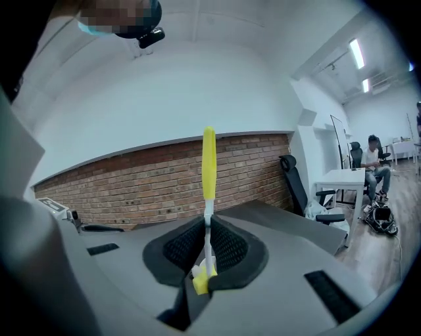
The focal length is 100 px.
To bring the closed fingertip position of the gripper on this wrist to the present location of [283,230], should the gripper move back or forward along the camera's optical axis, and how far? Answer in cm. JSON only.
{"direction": "forward", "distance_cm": 29.2}

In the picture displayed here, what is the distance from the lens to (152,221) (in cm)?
76.3

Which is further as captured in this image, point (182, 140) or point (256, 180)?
point (256, 180)

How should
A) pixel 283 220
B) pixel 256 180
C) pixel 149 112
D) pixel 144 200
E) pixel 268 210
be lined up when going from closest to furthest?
pixel 283 220 < pixel 268 210 < pixel 149 112 < pixel 144 200 < pixel 256 180

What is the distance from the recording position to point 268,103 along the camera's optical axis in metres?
0.908

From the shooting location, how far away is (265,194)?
96.1 cm

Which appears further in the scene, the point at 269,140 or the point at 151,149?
the point at 269,140

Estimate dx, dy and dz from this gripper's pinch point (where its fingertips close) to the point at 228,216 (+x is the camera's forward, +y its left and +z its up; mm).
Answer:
(610, -155, -336)

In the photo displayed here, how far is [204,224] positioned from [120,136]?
3.217 feet

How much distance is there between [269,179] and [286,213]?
0.502 m

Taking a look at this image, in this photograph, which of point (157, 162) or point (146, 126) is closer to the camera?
point (146, 126)

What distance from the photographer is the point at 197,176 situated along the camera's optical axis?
0.865 meters

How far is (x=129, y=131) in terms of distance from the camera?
0.664 metres

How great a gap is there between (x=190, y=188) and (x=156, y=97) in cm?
87.3

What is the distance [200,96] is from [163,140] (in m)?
0.521

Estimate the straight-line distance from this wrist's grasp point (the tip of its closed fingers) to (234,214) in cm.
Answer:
73.4

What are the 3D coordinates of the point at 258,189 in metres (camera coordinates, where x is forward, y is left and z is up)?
(0.953, -0.504, -0.238)

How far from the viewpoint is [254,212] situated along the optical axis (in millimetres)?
685

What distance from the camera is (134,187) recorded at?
30.12 inches

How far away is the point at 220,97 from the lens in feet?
2.666

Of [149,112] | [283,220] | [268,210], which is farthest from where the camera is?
[149,112]

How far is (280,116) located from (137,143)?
56.66 inches

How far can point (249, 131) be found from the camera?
2.748 ft

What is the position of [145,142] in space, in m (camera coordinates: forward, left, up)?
(0.685, 0.510, 0.192)

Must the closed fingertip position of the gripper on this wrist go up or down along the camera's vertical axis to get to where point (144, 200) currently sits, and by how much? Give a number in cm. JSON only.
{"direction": "down", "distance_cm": 25.4}

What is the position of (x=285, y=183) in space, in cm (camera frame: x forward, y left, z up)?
(101.9, -90.1, -20.5)

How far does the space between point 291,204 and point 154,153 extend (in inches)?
65.67
